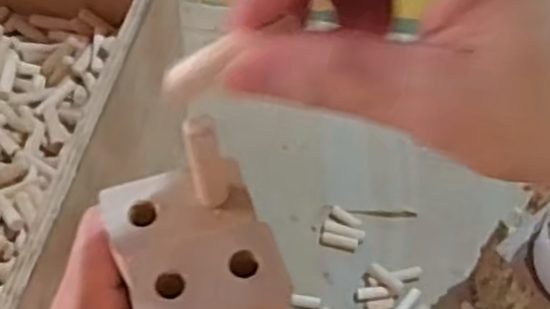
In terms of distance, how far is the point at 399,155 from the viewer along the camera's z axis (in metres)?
0.741

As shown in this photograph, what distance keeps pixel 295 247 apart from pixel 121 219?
1.457 feet

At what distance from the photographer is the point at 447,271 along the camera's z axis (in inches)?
27.07

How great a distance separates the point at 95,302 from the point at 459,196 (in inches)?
20.49

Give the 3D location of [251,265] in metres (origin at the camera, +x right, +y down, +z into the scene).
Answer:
(-0.007, 0.035, 0.236)

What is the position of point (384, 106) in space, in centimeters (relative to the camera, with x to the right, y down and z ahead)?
(2.6, -1.1, 17.6)

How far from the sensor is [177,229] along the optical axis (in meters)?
0.246

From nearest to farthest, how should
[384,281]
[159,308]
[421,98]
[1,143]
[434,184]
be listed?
[421,98] → [159,308] → [1,143] → [384,281] → [434,184]

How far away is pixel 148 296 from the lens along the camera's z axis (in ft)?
0.756

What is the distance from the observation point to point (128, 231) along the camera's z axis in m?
0.246

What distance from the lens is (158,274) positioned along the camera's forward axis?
0.235m

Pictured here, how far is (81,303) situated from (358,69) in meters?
0.143

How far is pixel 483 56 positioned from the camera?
0.163m

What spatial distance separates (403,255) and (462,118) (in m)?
0.539

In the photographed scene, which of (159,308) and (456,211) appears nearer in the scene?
(159,308)

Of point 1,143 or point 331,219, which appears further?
point 331,219

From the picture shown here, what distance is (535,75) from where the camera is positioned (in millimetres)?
160

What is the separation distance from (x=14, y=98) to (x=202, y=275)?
1.413ft

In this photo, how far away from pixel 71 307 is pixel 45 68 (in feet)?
1.328

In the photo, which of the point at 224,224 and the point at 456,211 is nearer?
the point at 224,224

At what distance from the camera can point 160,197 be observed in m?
0.252

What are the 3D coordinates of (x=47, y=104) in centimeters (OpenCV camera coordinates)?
(-18.1, -4.0, 60.3)

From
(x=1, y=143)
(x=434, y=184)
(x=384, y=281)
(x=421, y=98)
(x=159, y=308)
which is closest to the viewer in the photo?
(x=421, y=98)
